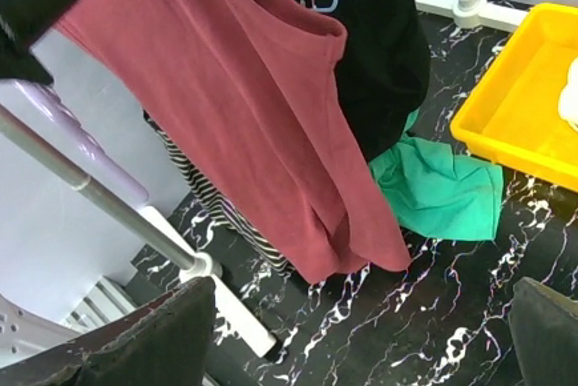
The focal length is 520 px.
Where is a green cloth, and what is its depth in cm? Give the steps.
Position in the image: (445, 196)
Edge pixels: (421, 235), (448, 146)
Apparent size = sqrt((448 - 421)^2 + (235 - 146)^2) = 93 px
Physical size ≈ 12.9 cm
Distance = focal length * physical size / apparent size = 520 * 12.9 / 93 = 72.1 cm
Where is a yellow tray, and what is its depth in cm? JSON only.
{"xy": [510, 124], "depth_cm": 72.2}
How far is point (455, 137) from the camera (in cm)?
74.4
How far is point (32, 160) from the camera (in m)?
0.703
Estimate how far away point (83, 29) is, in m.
0.470
